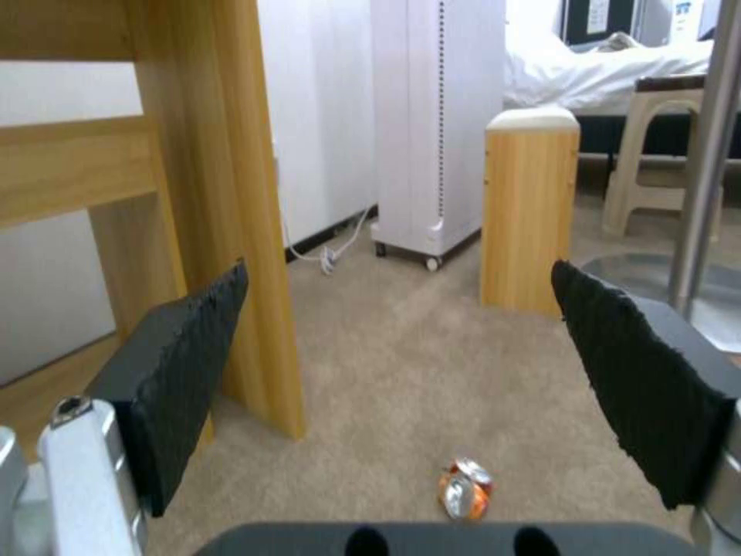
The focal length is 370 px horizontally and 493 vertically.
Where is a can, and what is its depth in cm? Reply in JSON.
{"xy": [465, 487], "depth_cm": 58.4}
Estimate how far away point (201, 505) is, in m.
0.653
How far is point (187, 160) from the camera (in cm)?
71.3
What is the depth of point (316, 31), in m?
1.527
